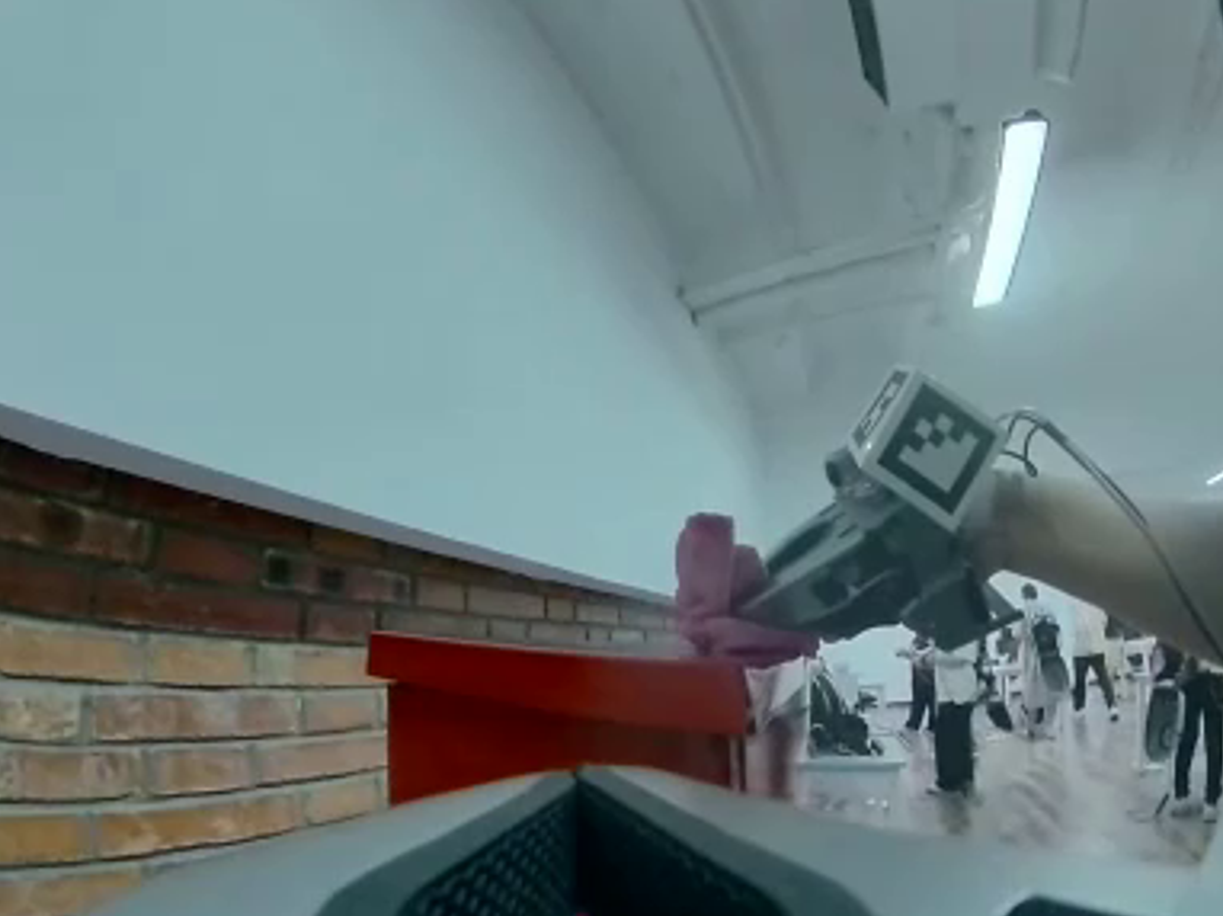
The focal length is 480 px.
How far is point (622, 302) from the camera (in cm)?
136.6
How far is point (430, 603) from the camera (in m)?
0.743
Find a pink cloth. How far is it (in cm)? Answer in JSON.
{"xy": [715, 571], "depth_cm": 28.8}
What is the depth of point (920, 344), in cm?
263.9
